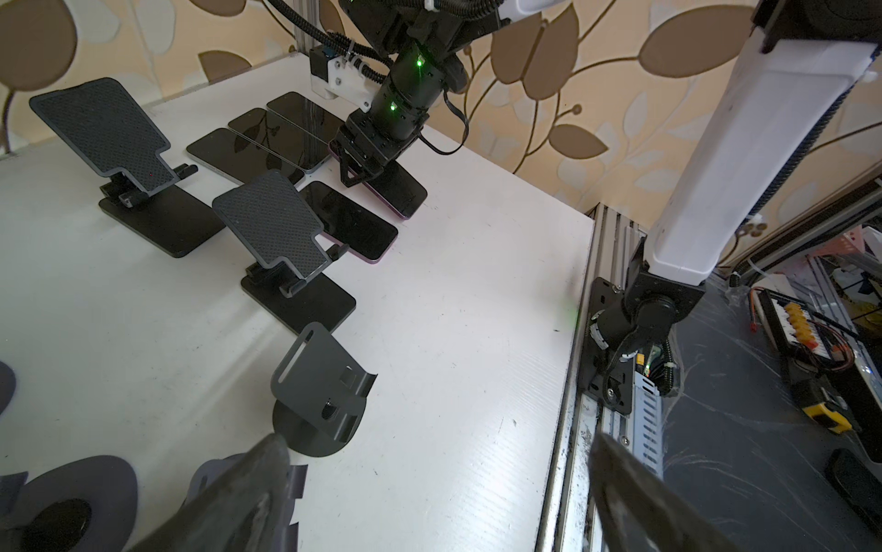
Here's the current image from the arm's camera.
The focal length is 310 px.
### how much distance between gripper fingers and the black stand at (x=170, y=217)
[centimeters]
43.5 cm

### how far is the small phone stand at (x=319, y=384) off the gripper centerline, left or right? [centimeters]
9.3 cm left

### how far in front of the tool tip is the small phone stand at (x=319, y=384), along the approach
[centimeters]
12.1 cm

